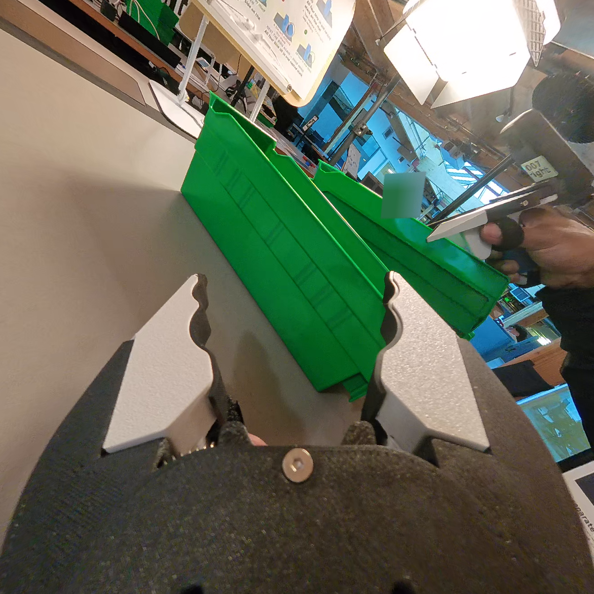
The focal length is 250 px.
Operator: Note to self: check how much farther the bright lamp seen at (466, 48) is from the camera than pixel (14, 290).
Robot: About 442 mm
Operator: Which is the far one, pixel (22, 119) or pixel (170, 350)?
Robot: Pixel (22, 119)
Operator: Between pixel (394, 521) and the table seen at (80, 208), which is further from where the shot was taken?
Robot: The table seen at (80, 208)
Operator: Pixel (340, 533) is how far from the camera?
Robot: About 42 mm
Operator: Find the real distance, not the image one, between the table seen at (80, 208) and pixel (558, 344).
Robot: About 2020 mm
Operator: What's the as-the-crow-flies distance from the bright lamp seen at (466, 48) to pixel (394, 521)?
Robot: About 875 mm
